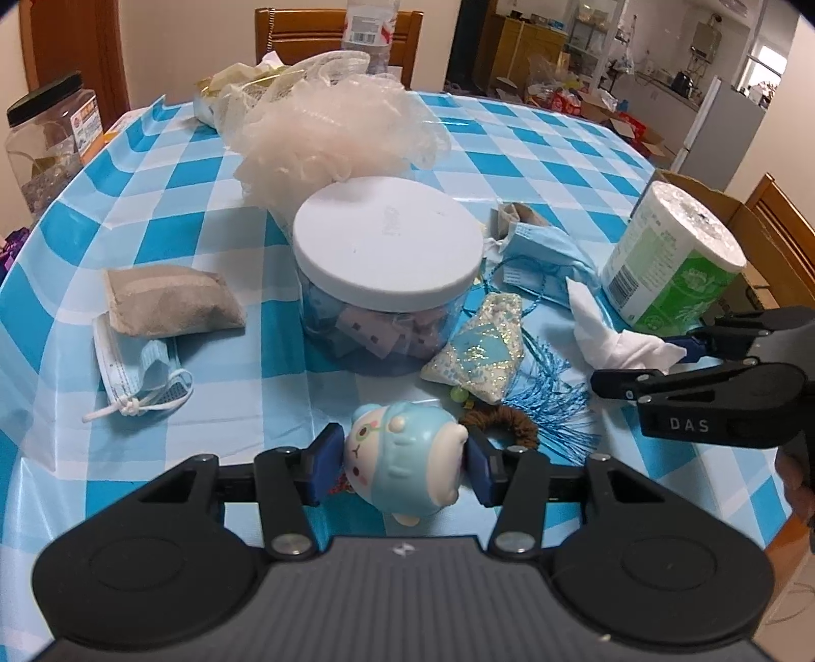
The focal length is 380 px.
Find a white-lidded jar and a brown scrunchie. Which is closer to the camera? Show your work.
White-lidded jar: at (386, 251), depth ≈ 17.0 cm
Brown scrunchie: at (502, 417), depth ≈ 19.1 cm
Depths: 17.0 < 19.1
Closer to the camera: white-lidded jar
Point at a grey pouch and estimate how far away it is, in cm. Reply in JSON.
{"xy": [159, 300], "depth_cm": 17.3}
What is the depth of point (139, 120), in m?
0.342
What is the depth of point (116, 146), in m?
0.293
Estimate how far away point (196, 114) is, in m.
0.384
